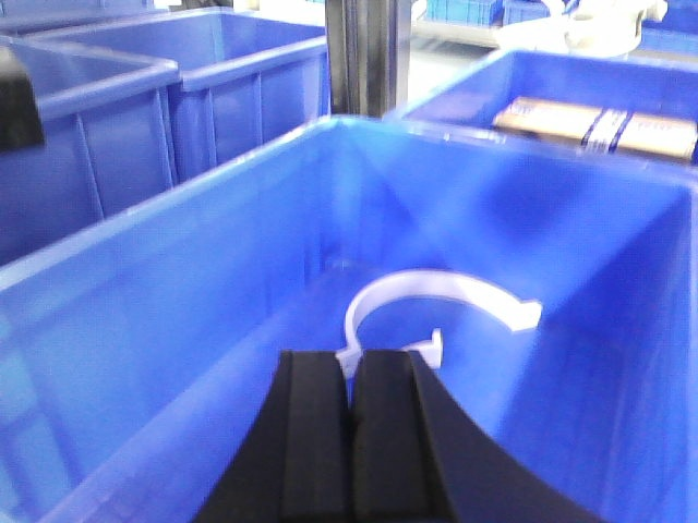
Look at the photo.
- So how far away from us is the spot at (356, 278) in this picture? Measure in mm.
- Roughly 558 mm.
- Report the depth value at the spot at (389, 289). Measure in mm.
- Close to 517 mm.
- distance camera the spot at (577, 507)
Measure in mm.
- It's about 69 mm away.
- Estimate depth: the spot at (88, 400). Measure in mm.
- Depth: 334 mm.
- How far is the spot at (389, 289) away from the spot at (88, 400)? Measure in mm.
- approx 276 mm
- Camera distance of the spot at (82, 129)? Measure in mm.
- 518 mm from the camera.
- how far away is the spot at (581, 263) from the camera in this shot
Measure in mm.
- 455 mm from the camera.
